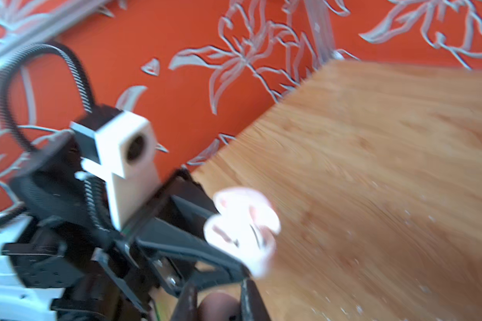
[INFO] the smeared case span across: 5 centimeters.
[INFO] distance the earbud at (218, 317) to the smeared case at (243, 231): 8 centimeters.
[INFO] nearer the camera, the earbud or the smeared case: The earbud.
